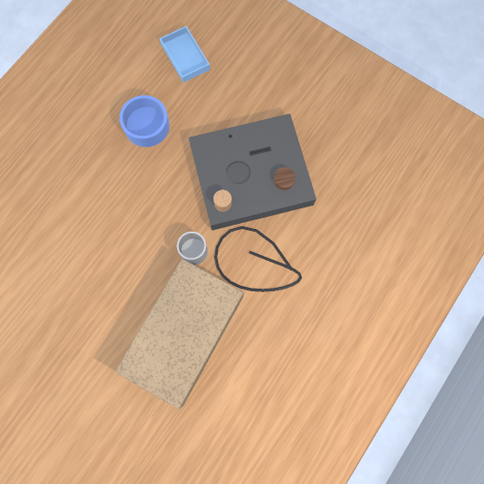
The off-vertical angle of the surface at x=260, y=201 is 90°.
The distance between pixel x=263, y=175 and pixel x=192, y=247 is 4.9 in.
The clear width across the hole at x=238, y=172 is 1.2 in.
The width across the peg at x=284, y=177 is 1.0 in.
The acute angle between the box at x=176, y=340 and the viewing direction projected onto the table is 27°.
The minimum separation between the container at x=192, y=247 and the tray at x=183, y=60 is 8.5 in.
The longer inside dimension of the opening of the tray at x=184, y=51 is 2.5 in.
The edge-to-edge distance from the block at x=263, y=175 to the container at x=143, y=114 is 1.3 in.
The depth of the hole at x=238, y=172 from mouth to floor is 0.2 in.
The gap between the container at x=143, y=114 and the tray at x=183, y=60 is 1.9 in.
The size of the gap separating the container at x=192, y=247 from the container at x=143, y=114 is 5.3 in.
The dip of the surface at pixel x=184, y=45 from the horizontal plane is 0°.
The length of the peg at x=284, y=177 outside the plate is 0.4 in.
